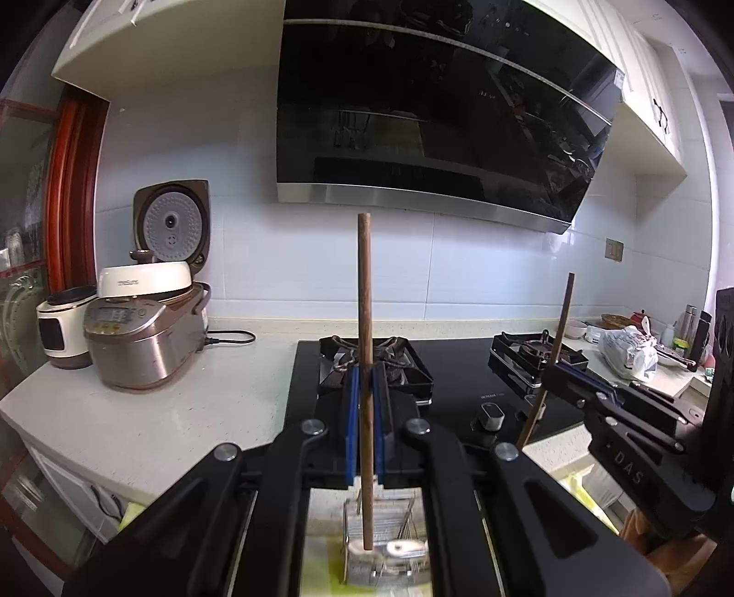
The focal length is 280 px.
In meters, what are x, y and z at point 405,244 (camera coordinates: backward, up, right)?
(-0.802, 0.168, 0.114)

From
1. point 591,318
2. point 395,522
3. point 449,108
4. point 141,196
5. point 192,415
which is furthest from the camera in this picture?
point 591,318

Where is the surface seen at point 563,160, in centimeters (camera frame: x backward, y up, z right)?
(-57.6, 39.8, 55.5)

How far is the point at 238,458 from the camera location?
0.065 meters

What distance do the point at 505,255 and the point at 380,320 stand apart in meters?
0.474

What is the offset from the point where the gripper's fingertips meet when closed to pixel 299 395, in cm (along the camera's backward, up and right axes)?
(-37.6, -14.2, -12.4)

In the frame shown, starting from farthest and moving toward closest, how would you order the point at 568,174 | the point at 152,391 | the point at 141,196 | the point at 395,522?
the point at 568,174, the point at 141,196, the point at 152,391, the point at 395,522

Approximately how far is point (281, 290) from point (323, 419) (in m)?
0.740

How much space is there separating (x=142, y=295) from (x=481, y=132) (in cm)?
80.5

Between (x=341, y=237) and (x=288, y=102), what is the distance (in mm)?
395

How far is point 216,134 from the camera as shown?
0.628 meters

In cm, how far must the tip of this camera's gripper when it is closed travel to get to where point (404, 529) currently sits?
26.5

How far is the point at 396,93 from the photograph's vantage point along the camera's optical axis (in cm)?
47.4

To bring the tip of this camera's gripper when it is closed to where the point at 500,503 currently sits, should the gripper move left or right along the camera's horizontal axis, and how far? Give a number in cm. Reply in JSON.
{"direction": "right", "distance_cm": 3.5}

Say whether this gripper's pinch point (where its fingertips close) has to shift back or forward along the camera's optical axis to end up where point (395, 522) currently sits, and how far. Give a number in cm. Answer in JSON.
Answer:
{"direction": "forward", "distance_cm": 12.5}

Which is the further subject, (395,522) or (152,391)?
(152,391)

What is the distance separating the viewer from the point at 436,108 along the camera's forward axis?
0.500 metres

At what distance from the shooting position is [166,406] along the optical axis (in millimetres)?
411

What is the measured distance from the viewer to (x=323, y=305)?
81.8 cm

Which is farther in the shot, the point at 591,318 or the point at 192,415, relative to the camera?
the point at 591,318

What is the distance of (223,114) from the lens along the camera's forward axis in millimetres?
611

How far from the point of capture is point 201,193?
0.604 meters

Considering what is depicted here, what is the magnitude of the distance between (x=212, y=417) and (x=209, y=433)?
0.145 feet

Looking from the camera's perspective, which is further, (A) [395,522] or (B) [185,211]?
(B) [185,211]

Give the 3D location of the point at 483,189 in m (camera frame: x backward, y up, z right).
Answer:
(-0.647, 0.291, 0.305)

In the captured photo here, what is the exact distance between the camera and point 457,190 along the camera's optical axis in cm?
64.8

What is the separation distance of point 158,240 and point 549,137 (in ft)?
3.594
